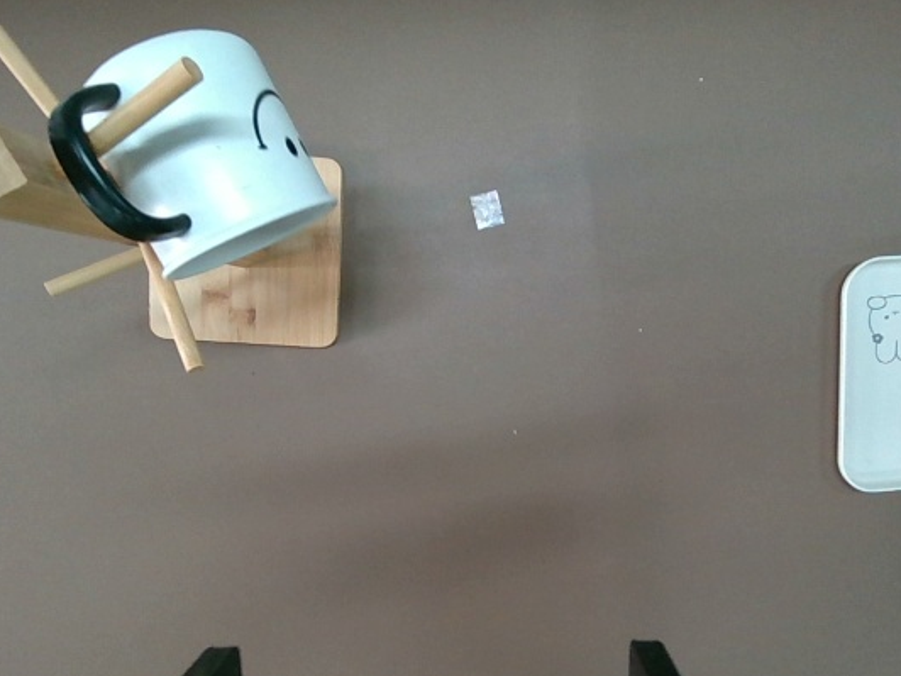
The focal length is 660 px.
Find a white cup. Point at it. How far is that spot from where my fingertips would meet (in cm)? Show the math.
Where the fingertips would meet: at (440, 658), depth ≈ 16.4 cm
White cup: at (222, 158), depth ≈ 28.5 cm
Ahead = object depth - fingertip depth = 28.5 - 16.4 = 12.1 cm
Right of the fingertips ≈ -10.3 cm
Down from the fingertips ≈ -17.2 cm
Distance = √(ahead² + right² + down²) = √(12.1² + (-10.3)² + (-17.2)²) = 23.4 cm
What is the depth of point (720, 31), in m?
0.56
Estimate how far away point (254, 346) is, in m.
0.58
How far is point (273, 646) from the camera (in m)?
0.62
